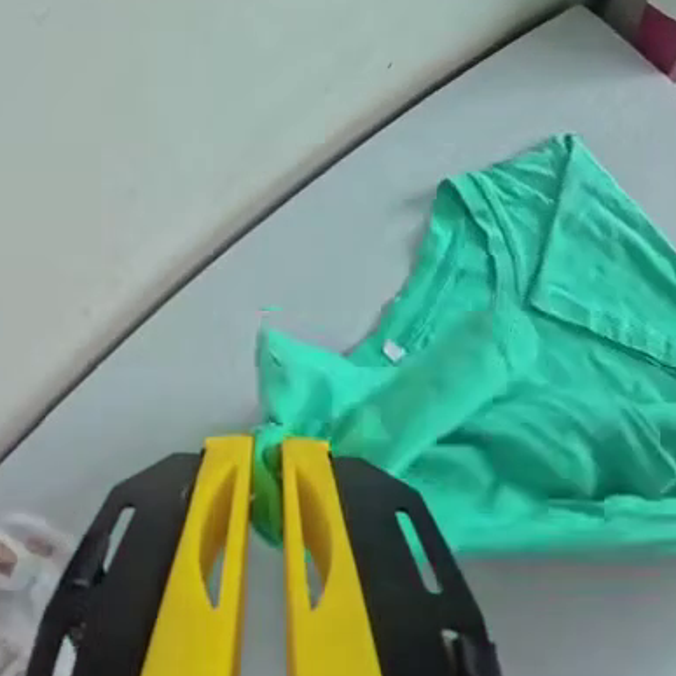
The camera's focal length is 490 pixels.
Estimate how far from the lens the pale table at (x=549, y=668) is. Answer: Its depth is about 0.301 m.
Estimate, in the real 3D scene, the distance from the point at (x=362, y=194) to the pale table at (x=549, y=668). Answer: About 0.386 m apart.
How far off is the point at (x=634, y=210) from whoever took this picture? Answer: Estimated at 0.372 m.
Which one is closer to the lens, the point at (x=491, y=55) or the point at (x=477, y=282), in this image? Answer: The closer one is the point at (x=477, y=282).
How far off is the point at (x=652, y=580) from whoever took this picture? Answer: The camera is 0.317 m from the point at (x=652, y=580).
